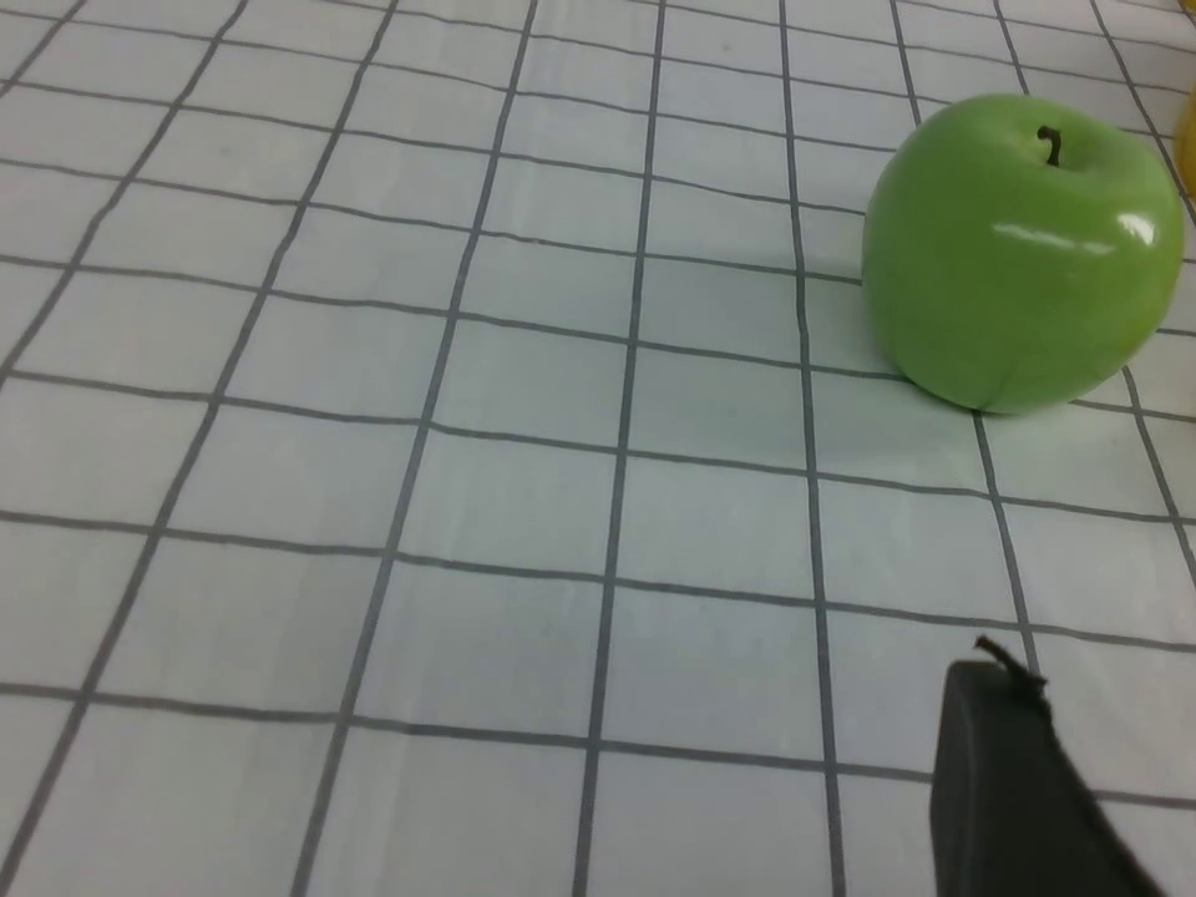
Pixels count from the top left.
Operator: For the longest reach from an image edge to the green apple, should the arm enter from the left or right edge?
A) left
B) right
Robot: A
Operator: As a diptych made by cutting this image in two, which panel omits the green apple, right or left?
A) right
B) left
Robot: B
